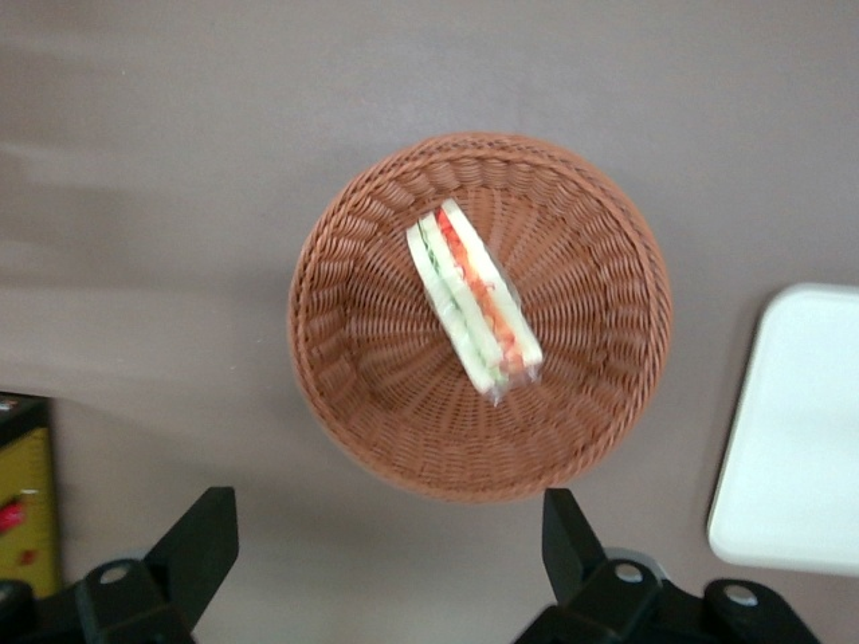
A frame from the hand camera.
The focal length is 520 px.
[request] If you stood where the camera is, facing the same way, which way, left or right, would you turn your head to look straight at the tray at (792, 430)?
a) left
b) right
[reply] b)
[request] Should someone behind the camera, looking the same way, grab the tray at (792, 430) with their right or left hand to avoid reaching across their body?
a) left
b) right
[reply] b)
